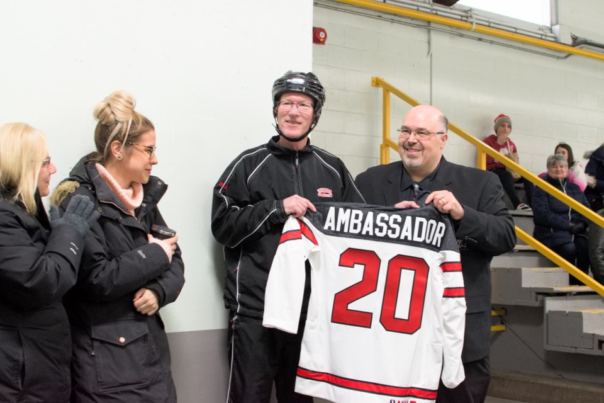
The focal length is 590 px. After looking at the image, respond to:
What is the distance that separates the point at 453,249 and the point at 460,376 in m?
0.47

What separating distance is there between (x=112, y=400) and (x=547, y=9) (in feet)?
23.5

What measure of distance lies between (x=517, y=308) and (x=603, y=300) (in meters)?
0.66

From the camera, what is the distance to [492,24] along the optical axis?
22.2 feet

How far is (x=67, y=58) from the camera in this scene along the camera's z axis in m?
2.30

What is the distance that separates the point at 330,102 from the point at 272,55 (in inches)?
122

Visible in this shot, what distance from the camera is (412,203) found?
230 centimetres

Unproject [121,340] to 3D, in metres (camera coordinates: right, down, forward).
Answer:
(-0.57, 0.44, 1.85)

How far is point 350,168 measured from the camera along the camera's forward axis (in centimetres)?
594

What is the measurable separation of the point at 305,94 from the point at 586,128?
6.25m

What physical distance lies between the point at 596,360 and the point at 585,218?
1330 millimetres

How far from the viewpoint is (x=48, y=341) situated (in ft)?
5.54

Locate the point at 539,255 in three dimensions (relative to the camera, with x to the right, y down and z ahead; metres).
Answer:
(2.06, 0.47, 5.12)

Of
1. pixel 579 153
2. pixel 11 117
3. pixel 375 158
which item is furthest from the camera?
pixel 579 153

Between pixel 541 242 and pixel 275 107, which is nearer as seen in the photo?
pixel 275 107

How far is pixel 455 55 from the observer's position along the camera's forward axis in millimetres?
6668

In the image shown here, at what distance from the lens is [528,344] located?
15.7 feet

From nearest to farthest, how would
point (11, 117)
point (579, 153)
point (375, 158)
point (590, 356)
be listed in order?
1. point (11, 117)
2. point (590, 356)
3. point (375, 158)
4. point (579, 153)

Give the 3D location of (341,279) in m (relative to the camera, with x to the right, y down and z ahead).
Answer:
(0.15, 0.30, 2.29)

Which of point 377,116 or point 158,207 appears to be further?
point 377,116

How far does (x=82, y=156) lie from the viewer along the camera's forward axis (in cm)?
231

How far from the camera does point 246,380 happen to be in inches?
90.4

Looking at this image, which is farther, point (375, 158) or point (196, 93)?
point (375, 158)
